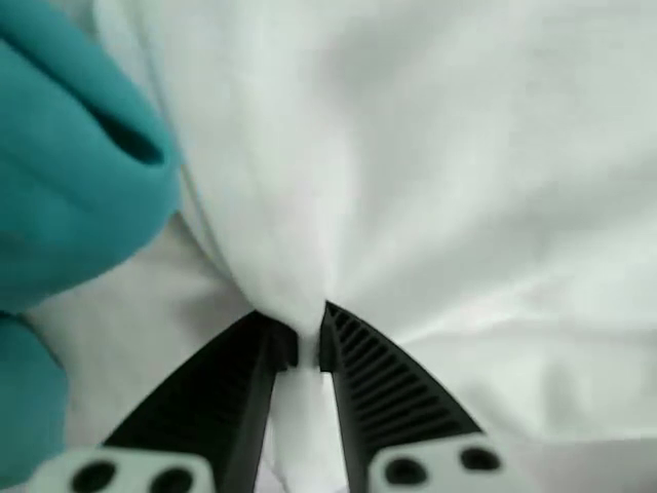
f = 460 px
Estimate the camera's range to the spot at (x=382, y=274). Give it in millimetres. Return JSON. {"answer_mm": 134}
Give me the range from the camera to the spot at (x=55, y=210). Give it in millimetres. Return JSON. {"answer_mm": 68}
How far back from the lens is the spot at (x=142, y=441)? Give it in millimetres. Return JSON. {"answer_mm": 80}
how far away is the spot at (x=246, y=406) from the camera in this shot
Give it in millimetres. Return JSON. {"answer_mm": 91}
